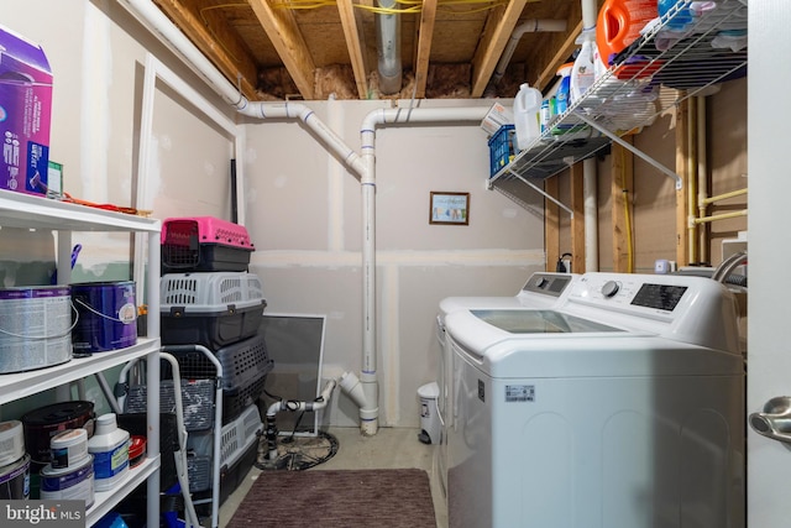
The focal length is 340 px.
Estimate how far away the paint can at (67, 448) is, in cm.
90.6
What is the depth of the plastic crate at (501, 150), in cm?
218.9
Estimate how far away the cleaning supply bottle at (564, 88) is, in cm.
149.1
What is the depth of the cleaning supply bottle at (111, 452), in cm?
102.0
